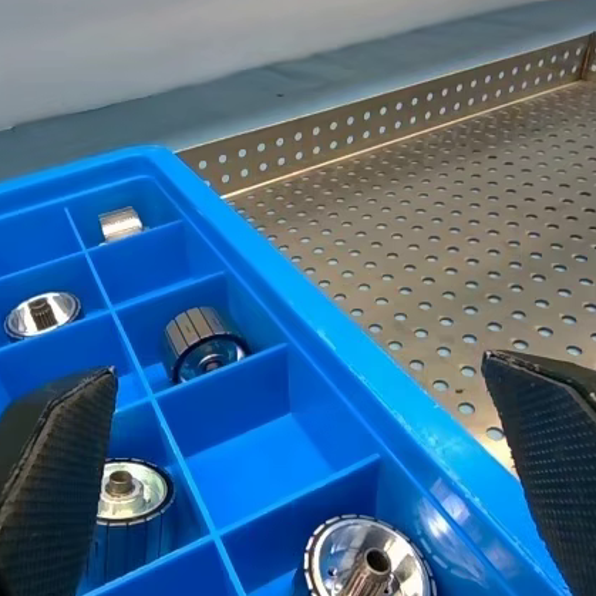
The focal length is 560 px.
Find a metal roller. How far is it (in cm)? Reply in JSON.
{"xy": [364, 585], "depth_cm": 14.2}
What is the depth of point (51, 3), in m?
0.532
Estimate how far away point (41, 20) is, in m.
0.536
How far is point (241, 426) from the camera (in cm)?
21.4
